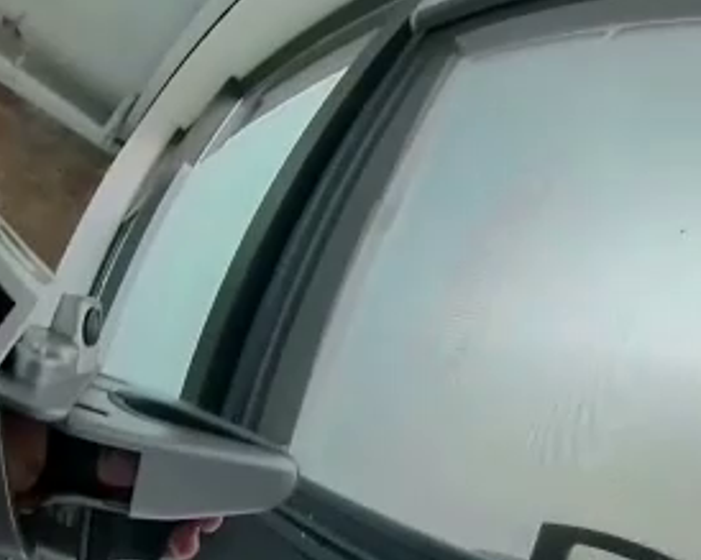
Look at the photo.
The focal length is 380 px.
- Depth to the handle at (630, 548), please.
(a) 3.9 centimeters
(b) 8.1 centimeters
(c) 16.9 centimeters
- (c) 16.9 centimeters
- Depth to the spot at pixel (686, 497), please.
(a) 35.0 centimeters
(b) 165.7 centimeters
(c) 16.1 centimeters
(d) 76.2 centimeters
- (c) 16.1 centimeters
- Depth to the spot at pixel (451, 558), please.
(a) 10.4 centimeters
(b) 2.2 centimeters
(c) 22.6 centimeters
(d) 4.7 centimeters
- (c) 22.6 centimeters
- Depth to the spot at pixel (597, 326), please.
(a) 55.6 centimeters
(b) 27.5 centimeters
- (b) 27.5 centimeters
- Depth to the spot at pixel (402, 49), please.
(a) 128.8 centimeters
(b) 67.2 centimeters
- (b) 67.2 centimeters
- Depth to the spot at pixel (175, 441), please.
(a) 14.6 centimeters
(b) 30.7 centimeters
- (a) 14.6 centimeters
